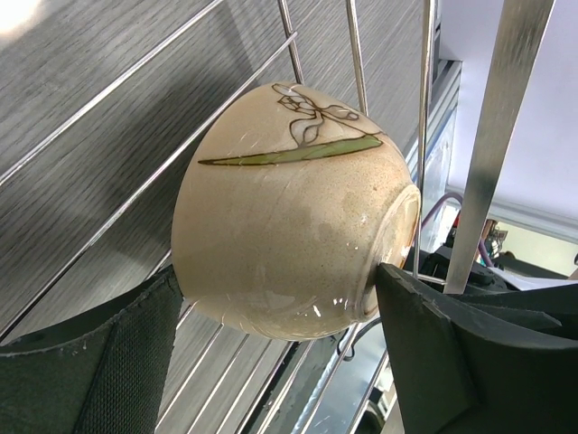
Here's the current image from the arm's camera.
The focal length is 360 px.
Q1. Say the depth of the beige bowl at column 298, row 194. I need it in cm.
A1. About 10.9 cm.

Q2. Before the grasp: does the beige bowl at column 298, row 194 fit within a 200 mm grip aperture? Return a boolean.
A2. True

